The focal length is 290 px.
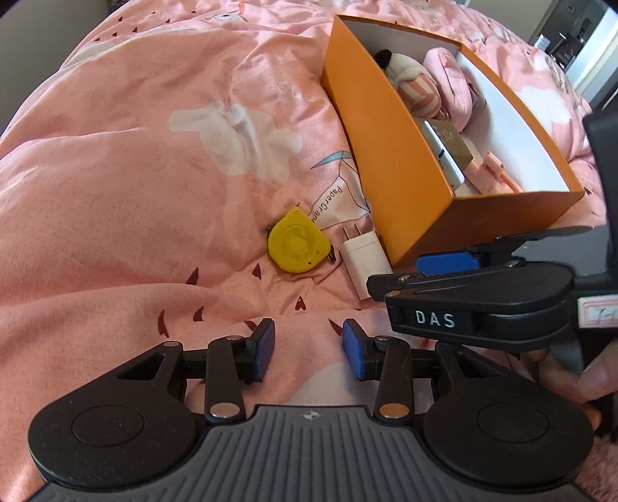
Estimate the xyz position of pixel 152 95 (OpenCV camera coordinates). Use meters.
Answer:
(-0.171, -0.177, 0.241)

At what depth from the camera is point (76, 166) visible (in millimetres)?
131

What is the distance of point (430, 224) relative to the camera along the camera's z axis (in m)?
0.183

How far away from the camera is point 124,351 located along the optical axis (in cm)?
11.1

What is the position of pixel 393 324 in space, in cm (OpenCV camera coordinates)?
(4.1, 3.2, 13.5)

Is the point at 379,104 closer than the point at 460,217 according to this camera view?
No

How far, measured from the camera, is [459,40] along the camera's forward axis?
520 millimetres

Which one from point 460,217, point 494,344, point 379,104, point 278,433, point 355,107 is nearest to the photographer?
point 278,433

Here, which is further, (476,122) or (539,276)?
(476,122)

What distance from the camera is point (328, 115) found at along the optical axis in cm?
30.3

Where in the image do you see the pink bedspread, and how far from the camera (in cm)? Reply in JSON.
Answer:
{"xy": [127, 162], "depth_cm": 16.5}

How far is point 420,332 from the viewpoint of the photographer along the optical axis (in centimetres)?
11.9

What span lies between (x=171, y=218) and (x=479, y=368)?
192mm

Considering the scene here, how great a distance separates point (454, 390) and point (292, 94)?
1.060 ft

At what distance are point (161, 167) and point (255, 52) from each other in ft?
0.713

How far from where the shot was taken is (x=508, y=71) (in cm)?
36.5

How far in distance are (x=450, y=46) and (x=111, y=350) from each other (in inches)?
20.46

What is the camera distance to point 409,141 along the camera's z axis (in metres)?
0.189
